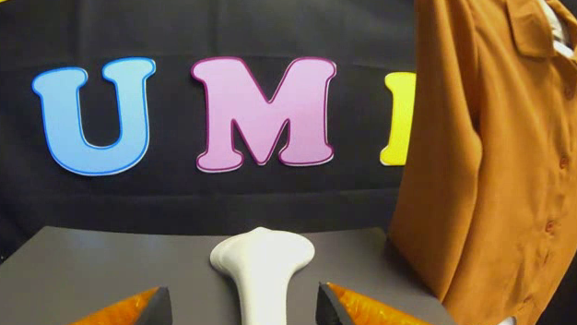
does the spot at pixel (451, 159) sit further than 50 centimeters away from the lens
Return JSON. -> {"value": false}
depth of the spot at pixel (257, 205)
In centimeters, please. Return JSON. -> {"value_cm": 79.3}
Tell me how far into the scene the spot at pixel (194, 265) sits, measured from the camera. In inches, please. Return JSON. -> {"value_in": 12.6}
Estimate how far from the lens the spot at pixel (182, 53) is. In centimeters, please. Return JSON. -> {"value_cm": 63.3}
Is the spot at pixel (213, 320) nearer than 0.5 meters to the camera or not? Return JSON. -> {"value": true}
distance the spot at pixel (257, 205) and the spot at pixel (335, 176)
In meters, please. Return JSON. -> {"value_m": 0.235}
